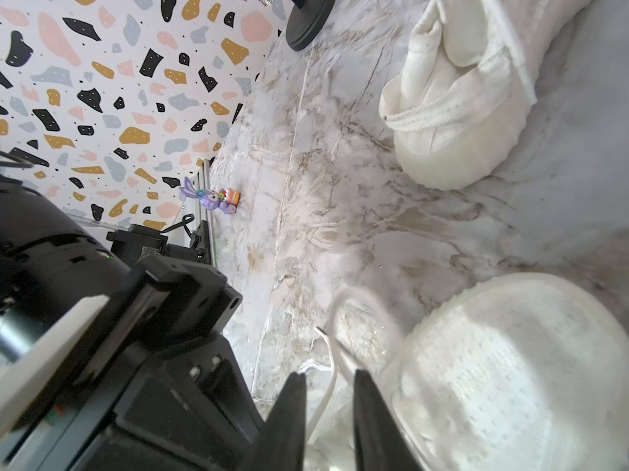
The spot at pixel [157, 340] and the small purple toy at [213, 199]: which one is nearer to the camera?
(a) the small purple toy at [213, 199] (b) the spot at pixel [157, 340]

(b) the spot at pixel [157, 340]

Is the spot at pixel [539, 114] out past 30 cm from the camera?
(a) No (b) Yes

(a) No

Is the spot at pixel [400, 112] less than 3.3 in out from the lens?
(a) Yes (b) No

(b) No

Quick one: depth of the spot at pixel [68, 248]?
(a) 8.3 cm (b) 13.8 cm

(b) 13.8 cm

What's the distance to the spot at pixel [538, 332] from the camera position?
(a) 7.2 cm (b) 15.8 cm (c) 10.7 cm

(c) 10.7 cm

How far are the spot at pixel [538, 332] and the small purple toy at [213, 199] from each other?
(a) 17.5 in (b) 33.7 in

(a) 17.5 in

